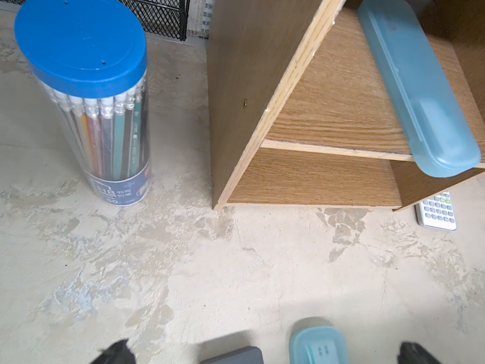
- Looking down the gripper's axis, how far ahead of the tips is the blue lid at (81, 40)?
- 12.1 centimetres
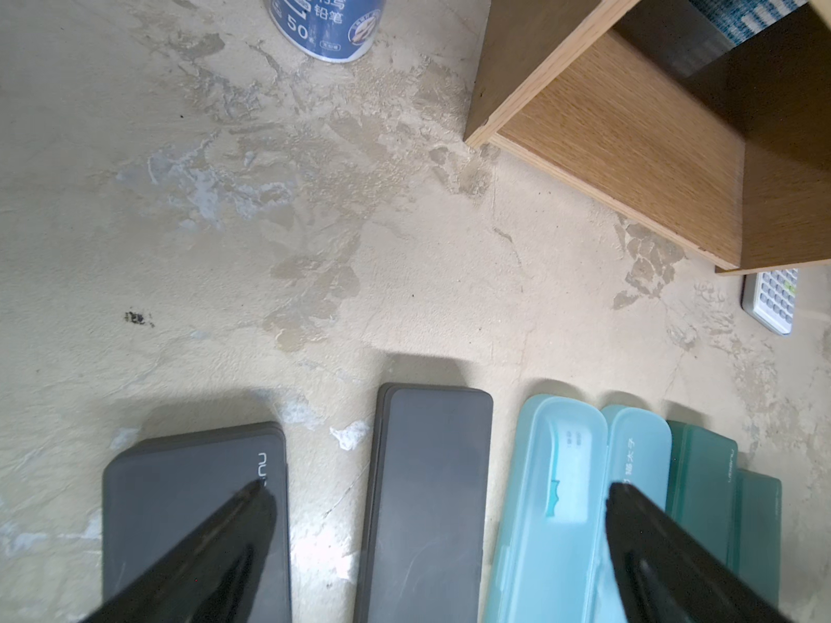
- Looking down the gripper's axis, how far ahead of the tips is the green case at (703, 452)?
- 15.1 centimetres
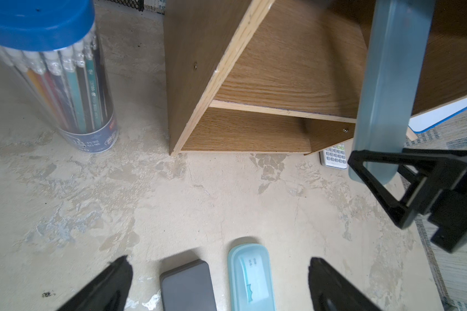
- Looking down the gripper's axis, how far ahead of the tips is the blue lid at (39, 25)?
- 5.6 centimetres
